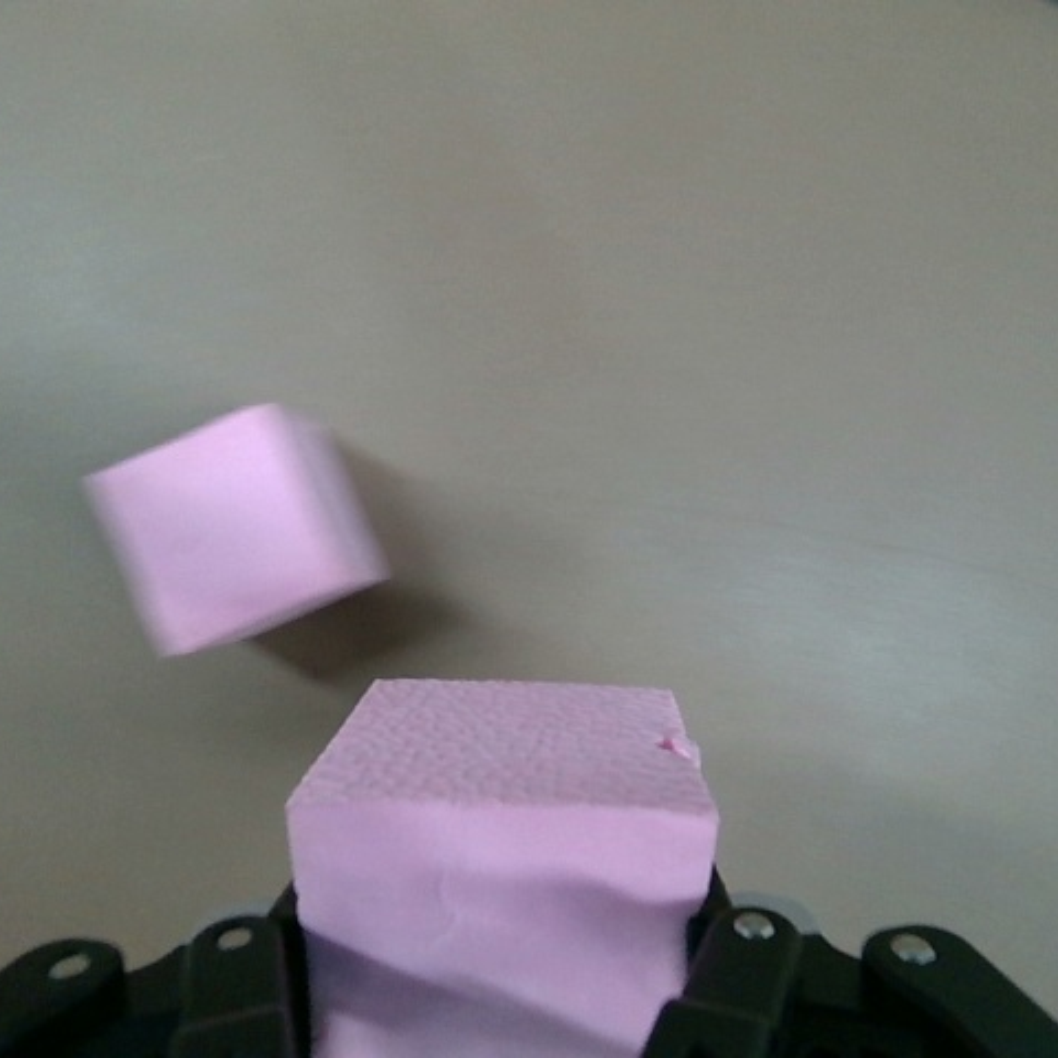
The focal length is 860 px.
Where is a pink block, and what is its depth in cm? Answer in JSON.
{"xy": [505, 843], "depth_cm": 12.0}
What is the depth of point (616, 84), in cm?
33.1
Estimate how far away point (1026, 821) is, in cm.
31.9
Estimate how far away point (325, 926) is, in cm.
12.1
